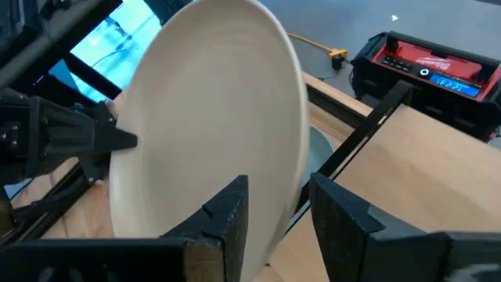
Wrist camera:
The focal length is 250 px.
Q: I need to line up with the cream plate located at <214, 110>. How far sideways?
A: left by 4.2 centimeters
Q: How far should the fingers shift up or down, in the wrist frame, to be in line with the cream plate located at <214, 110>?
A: up by 1.0 centimeters
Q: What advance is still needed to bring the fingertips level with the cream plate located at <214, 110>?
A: approx. 9.6 centimeters
